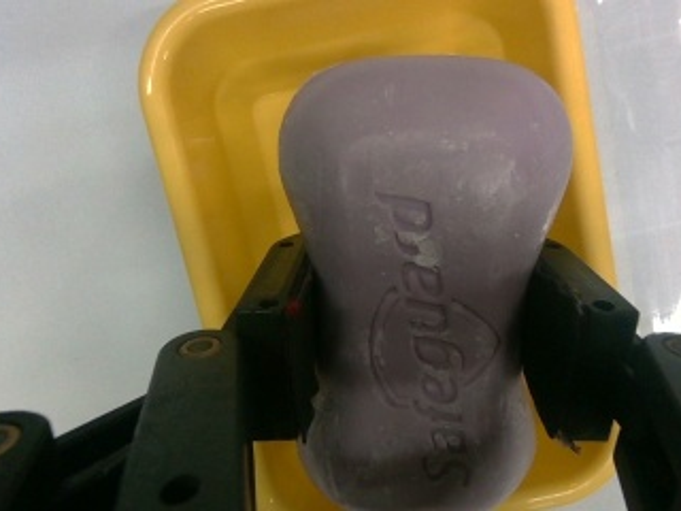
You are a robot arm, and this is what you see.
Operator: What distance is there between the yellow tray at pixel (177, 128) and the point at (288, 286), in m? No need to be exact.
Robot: Around 0.04 m.
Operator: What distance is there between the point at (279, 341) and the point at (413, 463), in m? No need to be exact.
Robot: Around 0.03 m.
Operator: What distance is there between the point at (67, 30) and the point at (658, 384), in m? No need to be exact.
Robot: Around 0.16 m.
